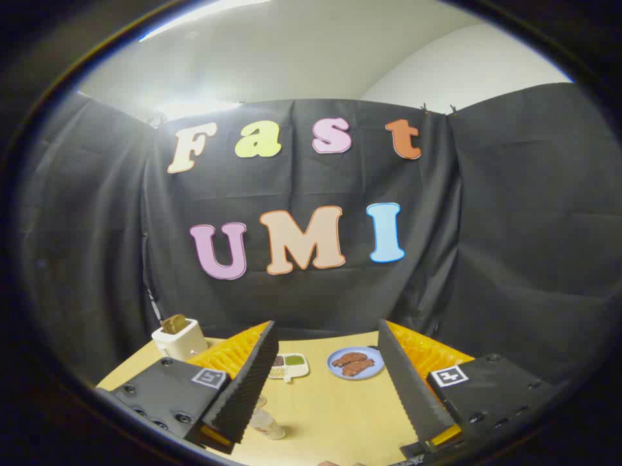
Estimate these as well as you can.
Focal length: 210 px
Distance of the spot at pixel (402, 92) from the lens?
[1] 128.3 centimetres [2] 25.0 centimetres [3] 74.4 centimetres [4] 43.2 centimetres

1

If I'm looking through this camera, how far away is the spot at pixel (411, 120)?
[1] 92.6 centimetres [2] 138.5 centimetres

1

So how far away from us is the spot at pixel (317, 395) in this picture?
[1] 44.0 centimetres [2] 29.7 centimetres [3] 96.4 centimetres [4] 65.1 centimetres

1

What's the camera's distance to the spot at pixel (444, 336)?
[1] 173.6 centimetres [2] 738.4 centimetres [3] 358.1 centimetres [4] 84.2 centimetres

4

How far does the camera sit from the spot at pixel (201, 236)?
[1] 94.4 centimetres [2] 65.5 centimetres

1

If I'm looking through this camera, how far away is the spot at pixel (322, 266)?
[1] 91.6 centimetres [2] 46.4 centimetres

1

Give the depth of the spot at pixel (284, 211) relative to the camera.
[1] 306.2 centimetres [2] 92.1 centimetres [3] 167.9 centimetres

2

